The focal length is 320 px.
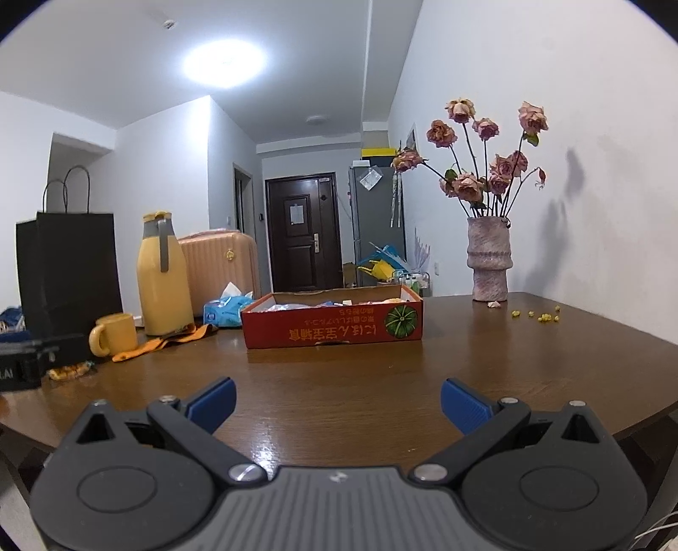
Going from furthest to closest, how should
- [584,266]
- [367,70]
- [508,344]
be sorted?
[367,70], [584,266], [508,344]

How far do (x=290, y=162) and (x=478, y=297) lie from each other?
15.812 ft

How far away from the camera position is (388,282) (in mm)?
2888

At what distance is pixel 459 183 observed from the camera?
0.675 meters

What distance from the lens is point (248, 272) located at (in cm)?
86.0

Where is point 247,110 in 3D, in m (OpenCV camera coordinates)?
(-1.145, -2.416, 3.239)

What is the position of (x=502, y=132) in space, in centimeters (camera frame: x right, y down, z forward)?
(61.3, -65.5, 94.4)

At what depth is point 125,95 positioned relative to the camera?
2076 mm

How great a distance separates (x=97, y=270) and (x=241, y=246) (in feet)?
1.321

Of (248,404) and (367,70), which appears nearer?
(248,404)

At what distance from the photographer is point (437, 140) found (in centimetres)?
68.9

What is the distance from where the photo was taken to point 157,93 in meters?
2.270

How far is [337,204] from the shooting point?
4988 mm

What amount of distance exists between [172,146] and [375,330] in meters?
3.376

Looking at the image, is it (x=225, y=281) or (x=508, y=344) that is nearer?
(x=508, y=344)

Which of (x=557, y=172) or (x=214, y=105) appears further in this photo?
(x=214, y=105)

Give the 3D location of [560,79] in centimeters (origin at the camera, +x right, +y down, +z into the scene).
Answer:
(59.3, -60.9, 51.6)

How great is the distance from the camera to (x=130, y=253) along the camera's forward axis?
9.579 feet

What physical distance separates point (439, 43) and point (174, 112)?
2.855m

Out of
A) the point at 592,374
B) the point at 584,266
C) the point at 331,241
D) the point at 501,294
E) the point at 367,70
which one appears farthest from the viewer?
the point at 331,241

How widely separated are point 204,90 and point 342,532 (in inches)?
144.06

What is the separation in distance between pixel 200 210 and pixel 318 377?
2.994m

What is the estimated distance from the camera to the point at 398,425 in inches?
11.59
